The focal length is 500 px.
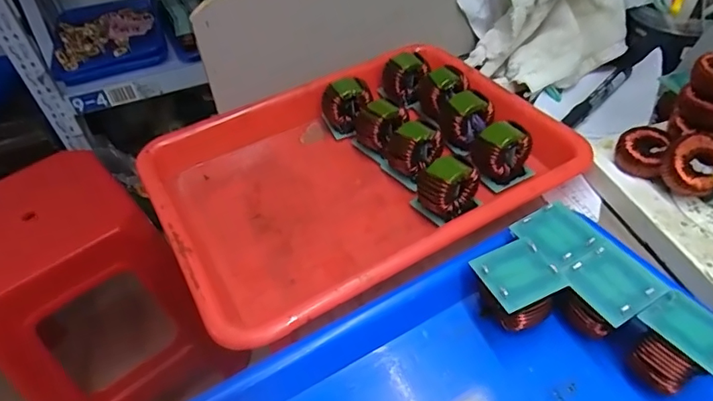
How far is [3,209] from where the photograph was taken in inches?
33.81

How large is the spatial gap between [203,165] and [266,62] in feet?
0.497

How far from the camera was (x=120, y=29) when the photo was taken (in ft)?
4.103

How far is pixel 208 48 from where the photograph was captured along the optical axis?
1.696 feet

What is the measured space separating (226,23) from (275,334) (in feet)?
1.072

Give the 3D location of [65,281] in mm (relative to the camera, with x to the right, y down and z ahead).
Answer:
(-457, 128, 773)

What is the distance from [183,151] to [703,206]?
44.6cm

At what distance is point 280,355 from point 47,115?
1.096 m

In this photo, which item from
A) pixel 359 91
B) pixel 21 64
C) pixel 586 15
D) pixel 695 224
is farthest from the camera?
pixel 21 64

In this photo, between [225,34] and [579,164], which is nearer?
[579,164]

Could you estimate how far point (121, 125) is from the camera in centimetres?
122.3

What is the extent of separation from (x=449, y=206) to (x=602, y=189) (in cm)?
13.7

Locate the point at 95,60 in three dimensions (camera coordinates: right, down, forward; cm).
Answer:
(-60.9, -32.5, 116.5)

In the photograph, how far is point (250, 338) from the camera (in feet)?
1.038

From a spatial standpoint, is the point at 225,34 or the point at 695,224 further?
the point at 225,34

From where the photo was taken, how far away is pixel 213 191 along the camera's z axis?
482 millimetres

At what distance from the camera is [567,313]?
0.342m

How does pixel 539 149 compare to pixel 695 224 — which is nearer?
pixel 695 224

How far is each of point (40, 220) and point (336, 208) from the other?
25.77 inches

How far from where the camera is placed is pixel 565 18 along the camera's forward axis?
53.4 cm

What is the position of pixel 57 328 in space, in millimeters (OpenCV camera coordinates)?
(-763, 327, 1257)

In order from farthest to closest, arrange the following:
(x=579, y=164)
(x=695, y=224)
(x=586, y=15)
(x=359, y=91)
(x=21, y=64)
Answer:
(x=21, y=64)
(x=586, y=15)
(x=359, y=91)
(x=579, y=164)
(x=695, y=224)

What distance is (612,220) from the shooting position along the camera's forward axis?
0.407 m
